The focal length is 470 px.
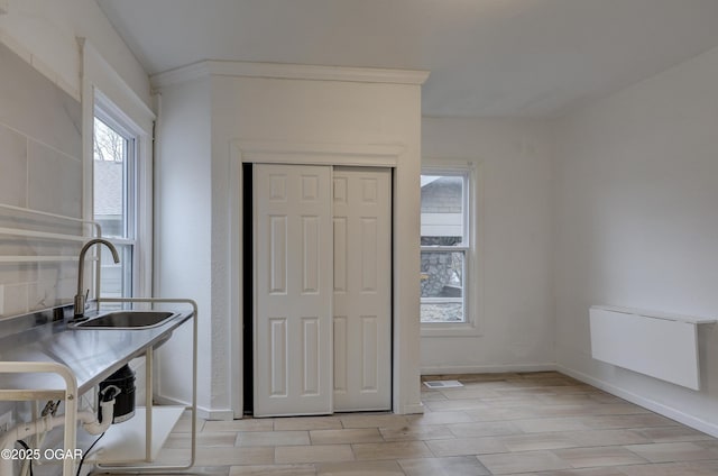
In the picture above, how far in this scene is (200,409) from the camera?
341 centimetres

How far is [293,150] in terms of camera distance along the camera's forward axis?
344 cm

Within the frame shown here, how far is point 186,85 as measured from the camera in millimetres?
3512

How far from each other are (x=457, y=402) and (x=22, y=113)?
11.1 ft

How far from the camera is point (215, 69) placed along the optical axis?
132 inches

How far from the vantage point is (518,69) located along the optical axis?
351 centimetres

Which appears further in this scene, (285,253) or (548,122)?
(548,122)

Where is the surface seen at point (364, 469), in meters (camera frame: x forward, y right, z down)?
(2.65, 0.03, 1.29)

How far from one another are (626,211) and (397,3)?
8.63 ft

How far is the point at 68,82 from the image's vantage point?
2.34 meters

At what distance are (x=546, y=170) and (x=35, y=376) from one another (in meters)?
4.68

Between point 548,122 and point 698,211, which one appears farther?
point 548,122

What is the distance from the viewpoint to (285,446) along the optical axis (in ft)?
9.66

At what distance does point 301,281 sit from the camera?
3467 millimetres

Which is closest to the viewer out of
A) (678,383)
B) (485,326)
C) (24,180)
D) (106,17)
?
(24,180)

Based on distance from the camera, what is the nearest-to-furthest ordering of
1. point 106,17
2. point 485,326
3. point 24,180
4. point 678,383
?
point 24,180, point 106,17, point 678,383, point 485,326

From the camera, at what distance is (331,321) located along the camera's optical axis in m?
3.49

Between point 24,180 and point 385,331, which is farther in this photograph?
point 385,331

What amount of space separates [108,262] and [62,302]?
3.05ft

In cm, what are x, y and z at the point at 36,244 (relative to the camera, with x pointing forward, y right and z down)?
(202, -137, 3)

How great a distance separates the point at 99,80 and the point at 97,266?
3.47 ft

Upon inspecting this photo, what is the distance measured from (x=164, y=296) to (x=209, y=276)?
0.47 meters

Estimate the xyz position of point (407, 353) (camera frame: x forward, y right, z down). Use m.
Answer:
(3.54, 0.36, 0.86)
